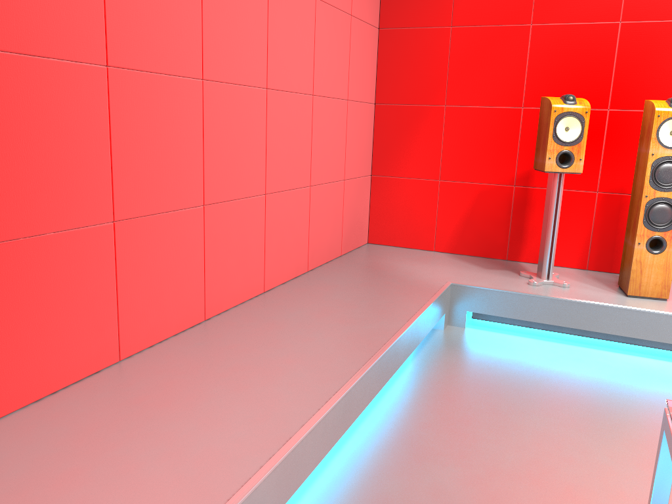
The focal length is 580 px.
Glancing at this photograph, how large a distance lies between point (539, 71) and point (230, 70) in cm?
211

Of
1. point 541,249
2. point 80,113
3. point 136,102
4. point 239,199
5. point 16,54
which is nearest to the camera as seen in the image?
point 16,54

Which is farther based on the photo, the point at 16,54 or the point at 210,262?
the point at 210,262

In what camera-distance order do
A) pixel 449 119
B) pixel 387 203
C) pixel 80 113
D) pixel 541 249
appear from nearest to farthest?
pixel 80 113 → pixel 541 249 → pixel 449 119 → pixel 387 203

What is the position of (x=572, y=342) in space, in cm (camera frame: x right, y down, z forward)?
(128, 49, 315)

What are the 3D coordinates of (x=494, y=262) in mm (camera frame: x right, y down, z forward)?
(1045, 71, 3837)

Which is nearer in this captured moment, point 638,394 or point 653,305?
point 638,394

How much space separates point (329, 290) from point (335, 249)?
28.6 inches

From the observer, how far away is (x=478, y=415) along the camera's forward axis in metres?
2.30

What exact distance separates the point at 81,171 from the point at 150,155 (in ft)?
1.04

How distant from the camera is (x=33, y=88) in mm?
1612

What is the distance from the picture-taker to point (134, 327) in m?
2.10

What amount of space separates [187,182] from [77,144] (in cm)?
55

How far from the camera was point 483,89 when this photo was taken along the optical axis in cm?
378

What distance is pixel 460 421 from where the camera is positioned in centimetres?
224

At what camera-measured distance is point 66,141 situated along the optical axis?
173 centimetres

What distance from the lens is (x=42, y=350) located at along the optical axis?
1747 millimetres

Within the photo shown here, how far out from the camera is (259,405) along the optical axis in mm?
1782

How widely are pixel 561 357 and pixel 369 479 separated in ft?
4.92

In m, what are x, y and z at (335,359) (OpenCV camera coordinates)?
(0.00, 0.40, 2.15)

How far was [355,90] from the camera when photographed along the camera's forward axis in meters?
3.73

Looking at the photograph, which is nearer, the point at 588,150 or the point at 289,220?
the point at 289,220
